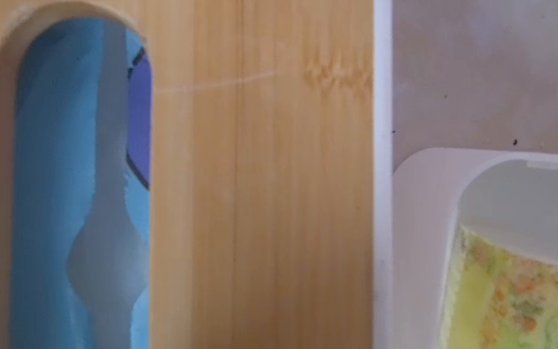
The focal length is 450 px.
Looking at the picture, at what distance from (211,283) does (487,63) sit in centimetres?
14.8

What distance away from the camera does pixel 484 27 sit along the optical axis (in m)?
0.18

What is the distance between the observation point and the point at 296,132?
3.17 inches

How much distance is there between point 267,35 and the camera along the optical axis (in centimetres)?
8.2

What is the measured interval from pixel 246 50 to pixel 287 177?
0.075ft

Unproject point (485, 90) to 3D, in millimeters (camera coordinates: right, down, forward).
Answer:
(80, -30, 177)

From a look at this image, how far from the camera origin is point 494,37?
0.18 m

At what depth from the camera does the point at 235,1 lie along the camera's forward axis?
0.08m

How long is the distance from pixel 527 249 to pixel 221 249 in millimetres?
101

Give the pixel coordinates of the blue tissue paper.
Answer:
[60,195]

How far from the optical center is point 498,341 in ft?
0.44

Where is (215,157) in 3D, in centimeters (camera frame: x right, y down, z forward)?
(-1.1, -0.3, 7.9)

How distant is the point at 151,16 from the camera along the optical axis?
3.21 inches

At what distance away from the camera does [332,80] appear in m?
0.08
